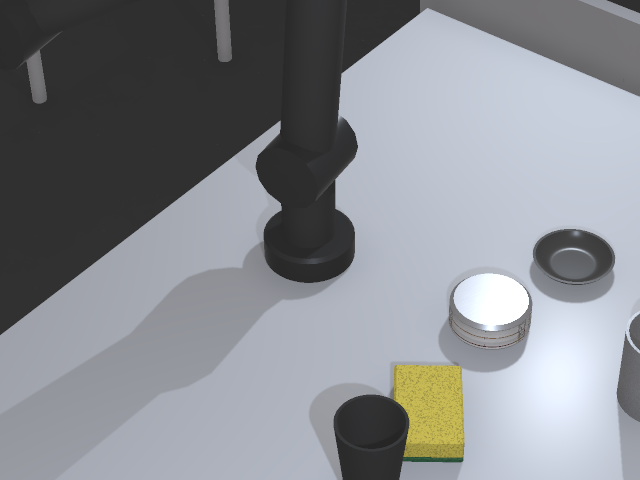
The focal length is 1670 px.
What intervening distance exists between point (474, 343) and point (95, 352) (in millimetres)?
389

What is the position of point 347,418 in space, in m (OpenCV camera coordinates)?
(0.025, 0.164, 1.537)

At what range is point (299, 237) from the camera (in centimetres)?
177.5

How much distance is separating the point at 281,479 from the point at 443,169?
494 millimetres

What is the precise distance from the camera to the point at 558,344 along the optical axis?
5.639ft

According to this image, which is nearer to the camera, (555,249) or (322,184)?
(322,184)

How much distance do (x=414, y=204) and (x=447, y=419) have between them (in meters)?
0.353

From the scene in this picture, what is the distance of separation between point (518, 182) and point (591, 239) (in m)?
0.133

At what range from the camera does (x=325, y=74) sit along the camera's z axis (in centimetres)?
162.8

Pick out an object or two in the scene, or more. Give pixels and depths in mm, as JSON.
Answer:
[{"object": "sponge", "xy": [431, 411], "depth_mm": 1613}, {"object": "can", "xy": [490, 311], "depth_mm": 1706}]

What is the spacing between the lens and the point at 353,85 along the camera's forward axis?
6.746ft

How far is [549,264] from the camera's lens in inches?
70.99

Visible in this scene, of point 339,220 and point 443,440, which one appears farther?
point 339,220

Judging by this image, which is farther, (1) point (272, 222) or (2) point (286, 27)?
(1) point (272, 222)

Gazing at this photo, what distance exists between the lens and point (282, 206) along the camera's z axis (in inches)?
69.62

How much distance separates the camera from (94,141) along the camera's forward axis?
3178 mm

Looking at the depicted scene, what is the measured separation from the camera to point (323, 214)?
1757 mm

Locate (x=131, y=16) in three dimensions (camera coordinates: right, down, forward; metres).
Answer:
(-0.393, -0.466, 3.489)
